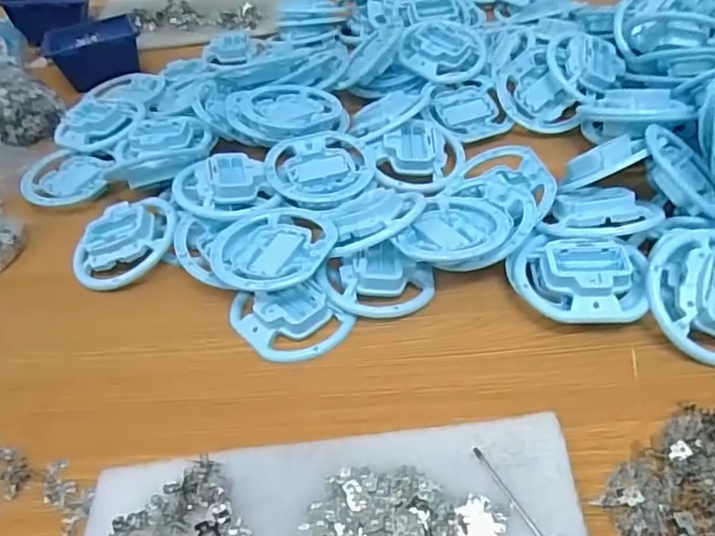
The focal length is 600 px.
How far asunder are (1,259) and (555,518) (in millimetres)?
540

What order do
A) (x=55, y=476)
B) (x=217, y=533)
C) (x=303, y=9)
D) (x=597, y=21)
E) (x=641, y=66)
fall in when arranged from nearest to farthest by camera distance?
(x=217, y=533)
(x=55, y=476)
(x=641, y=66)
(x=597, y=21)
(x=303, y=9)

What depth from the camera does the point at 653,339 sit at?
0.45 metres

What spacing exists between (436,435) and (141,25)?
85.9cm

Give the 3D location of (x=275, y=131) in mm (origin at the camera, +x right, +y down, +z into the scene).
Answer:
(-89, -147, 644)

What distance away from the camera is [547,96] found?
67.6 cm

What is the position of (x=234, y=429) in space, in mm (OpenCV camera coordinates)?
(-90, 117, 434)

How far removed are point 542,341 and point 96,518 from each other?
337 mm

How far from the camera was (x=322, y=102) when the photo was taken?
2.219 ft

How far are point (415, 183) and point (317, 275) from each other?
16.0cm

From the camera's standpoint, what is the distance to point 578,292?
0.45 meters

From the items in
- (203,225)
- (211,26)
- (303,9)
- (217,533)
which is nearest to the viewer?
(217,533)

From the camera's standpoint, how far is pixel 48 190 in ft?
2.14

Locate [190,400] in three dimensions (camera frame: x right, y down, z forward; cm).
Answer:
(-12.7, 10.1, 45.6)

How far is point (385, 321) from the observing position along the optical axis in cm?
48.7

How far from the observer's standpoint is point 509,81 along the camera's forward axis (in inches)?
27.06

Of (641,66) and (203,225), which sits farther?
(641,66)

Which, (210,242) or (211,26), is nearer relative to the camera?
(210,242)

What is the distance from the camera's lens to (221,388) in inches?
18.13

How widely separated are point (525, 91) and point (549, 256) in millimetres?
285

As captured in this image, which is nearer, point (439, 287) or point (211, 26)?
point (439, 287)

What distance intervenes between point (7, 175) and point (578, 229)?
1.986 feet

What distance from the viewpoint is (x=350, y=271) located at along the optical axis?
1.629 feet
